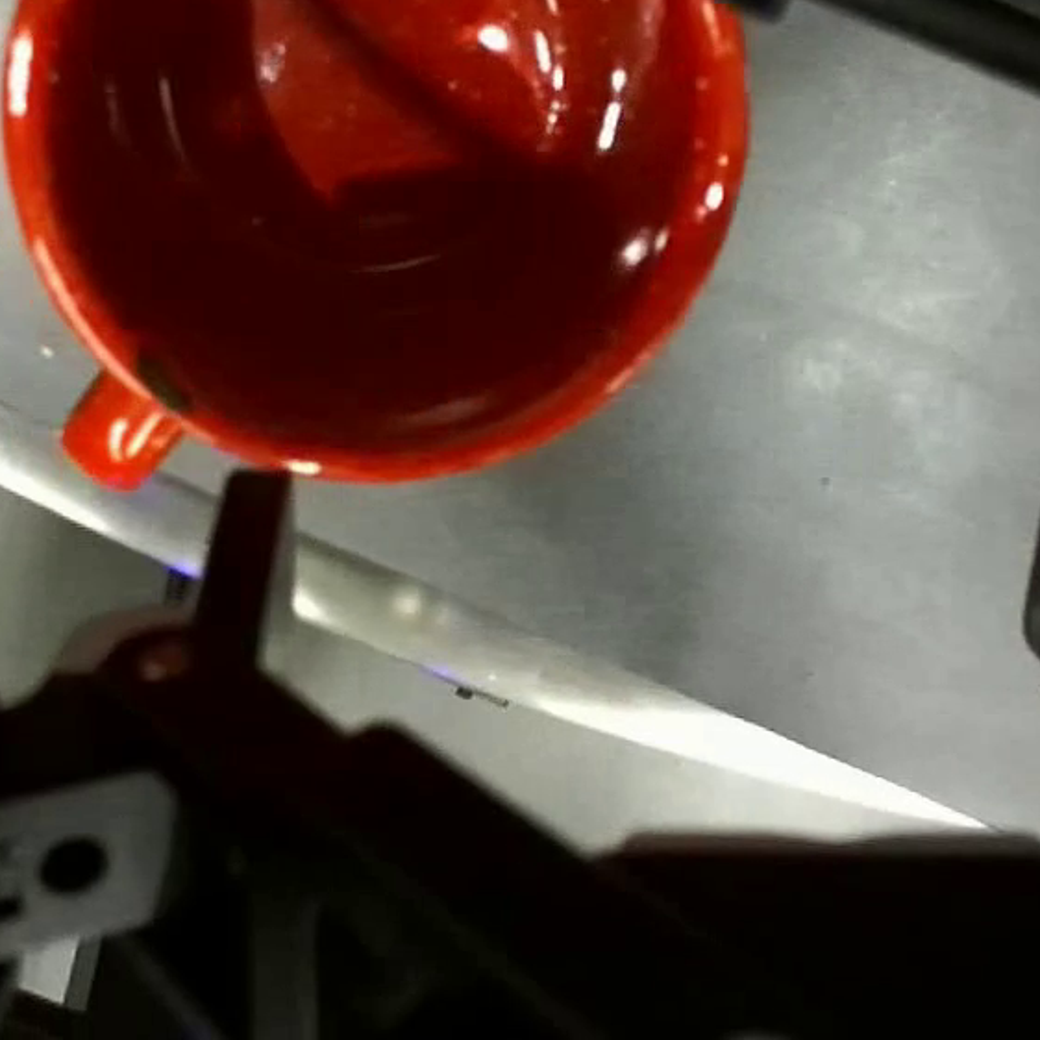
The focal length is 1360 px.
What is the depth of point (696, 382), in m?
0.27
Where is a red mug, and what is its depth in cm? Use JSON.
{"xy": [372, 93], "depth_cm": 21.7}
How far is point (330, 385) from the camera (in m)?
0.19
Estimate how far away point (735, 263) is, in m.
0.26
